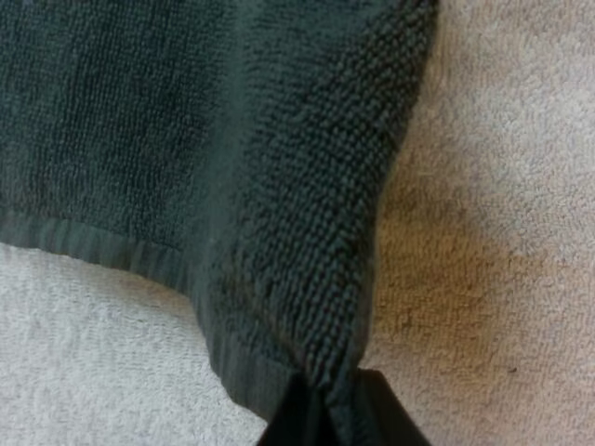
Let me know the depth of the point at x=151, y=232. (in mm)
206mm.
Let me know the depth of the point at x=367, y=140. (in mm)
132mm.
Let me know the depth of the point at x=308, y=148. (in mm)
132mm.
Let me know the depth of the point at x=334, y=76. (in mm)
132mm.
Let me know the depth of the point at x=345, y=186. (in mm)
128mm.
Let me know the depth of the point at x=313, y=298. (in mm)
118mm.
